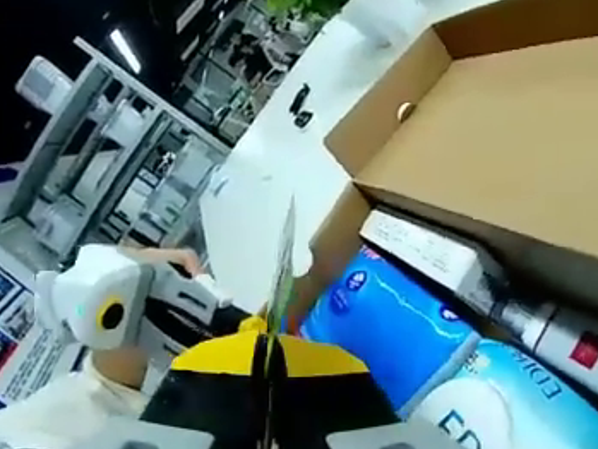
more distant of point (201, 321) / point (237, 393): point (201, 321)
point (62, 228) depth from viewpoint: 2.23 m
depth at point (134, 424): 0.06 m
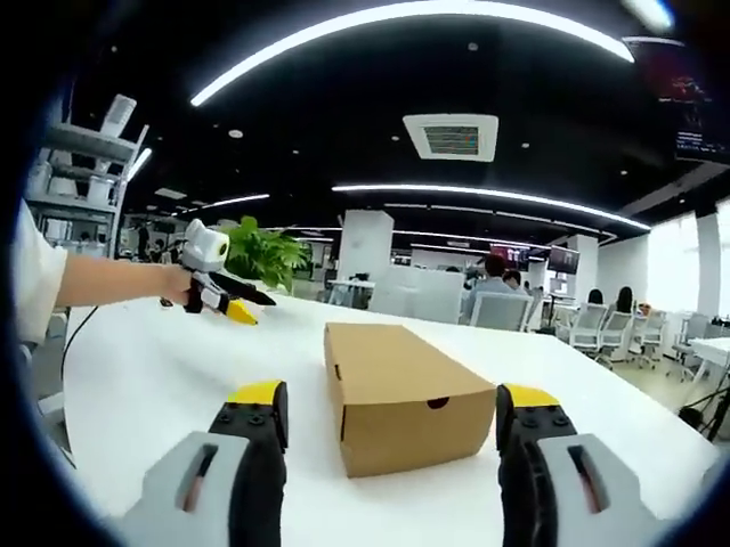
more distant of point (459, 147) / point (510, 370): point (459, 147)
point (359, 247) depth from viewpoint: 4.98 m
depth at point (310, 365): 0.44 m
